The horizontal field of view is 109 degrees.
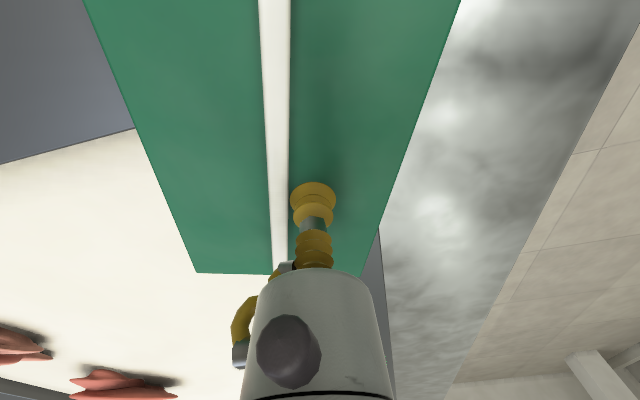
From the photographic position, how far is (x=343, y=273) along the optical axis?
71 mm

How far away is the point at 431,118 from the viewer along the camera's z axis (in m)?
0.207

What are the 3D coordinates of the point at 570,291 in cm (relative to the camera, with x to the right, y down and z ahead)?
(245.0, 89.5, 226.9)

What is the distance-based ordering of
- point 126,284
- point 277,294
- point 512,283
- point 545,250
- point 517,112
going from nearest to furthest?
point 277,294
point 517,112
point 126,284
point 545,250
point 512,283

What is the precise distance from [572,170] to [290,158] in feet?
6.300

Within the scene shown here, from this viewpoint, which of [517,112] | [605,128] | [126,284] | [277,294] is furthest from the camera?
[605,128]

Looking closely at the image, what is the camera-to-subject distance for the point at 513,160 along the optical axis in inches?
9.40

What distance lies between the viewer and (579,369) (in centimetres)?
342.9

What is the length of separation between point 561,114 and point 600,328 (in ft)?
15.117

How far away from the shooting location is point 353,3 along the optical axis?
0.243 ft

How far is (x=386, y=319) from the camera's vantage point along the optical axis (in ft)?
1.086

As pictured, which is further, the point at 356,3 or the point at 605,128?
the point at 605,128

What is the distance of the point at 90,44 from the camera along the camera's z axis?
3.96 inches

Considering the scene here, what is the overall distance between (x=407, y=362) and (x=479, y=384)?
18.144ft

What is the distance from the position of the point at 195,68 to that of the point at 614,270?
3.367m

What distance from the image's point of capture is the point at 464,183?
0.255m

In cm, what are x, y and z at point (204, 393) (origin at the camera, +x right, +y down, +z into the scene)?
(-32.0, 53.7, 64.3)

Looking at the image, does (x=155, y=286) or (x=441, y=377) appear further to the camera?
(x=441, y=377)

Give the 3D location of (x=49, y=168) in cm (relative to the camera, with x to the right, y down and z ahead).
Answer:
(-21.3, -2.5, 18.3)

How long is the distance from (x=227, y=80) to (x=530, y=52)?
0.226 metres

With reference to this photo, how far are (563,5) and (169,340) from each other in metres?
0.622

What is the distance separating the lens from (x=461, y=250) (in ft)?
1.092

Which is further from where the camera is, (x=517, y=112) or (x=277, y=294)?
(x=517, y=112)
